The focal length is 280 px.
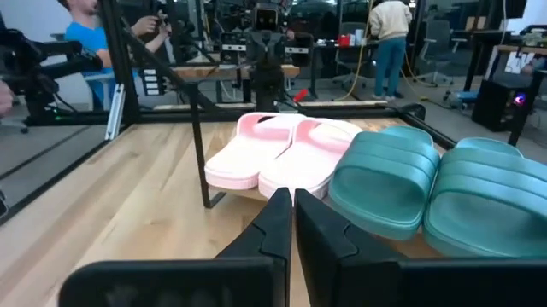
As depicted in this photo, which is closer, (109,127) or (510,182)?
(510,182)

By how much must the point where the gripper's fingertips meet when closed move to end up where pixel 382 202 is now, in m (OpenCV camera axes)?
(0.099, 0.032, 0.167)

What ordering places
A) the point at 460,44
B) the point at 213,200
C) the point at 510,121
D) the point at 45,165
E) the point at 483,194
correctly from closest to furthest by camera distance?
the point at 483,194, the point at 213,200, the point at 45,165, the point at 510,121, the point at 460,44

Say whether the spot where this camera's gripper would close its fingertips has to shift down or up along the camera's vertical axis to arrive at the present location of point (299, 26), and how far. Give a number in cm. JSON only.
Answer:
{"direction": "up", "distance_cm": 27.9}

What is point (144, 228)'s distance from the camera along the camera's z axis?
1.166 feet

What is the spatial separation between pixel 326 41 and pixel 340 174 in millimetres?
4231

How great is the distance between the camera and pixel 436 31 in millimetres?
4396

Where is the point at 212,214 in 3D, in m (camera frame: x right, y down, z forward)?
(-0.082, 0.086, 0.383)

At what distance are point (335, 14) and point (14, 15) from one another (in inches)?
148.90

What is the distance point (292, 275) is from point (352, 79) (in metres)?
4.567

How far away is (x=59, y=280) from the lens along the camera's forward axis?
0.284 meters

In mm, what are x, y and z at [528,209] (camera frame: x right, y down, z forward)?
(214, 48, 230)

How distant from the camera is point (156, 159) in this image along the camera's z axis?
0.544 meters

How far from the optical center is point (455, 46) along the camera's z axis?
4.396m

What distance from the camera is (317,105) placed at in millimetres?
859

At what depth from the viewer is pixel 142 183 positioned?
459 millimetres

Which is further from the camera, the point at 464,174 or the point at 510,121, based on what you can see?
the point at 510,121

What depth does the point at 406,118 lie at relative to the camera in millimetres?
728

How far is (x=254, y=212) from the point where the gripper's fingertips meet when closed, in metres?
0.284

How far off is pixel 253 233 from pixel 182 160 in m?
0.498

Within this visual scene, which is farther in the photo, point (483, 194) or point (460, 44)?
point (460, 44)

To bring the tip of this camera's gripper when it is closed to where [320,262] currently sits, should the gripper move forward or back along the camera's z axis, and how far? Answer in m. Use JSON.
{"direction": "back", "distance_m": 0.034}

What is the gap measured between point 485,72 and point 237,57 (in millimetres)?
4379

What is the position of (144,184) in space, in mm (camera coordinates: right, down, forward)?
(-210, 54, 456)

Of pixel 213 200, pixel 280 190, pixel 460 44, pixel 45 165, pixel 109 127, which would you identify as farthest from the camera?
pixel 460 44

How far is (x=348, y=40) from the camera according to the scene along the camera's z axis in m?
3.945

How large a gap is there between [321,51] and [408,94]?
4.900 ft
